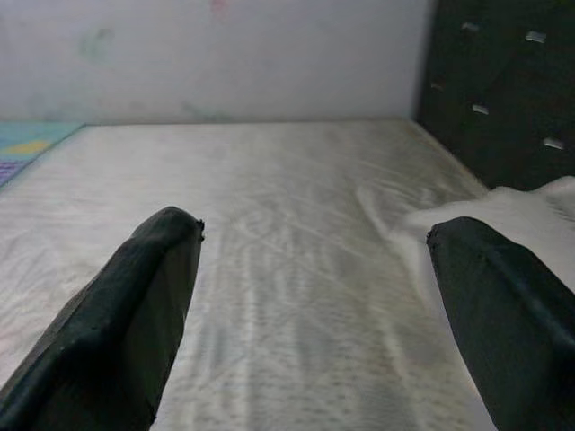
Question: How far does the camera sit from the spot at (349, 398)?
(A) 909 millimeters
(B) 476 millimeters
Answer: B

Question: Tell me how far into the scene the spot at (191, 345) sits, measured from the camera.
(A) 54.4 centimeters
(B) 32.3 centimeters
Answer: A

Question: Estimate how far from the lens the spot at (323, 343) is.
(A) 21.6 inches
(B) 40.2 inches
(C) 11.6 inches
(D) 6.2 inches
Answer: A

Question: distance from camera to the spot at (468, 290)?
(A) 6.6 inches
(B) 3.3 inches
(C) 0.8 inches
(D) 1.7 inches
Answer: B

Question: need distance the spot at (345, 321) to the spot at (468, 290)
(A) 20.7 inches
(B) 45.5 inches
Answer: A

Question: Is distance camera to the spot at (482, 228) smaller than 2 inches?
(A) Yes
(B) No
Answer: B

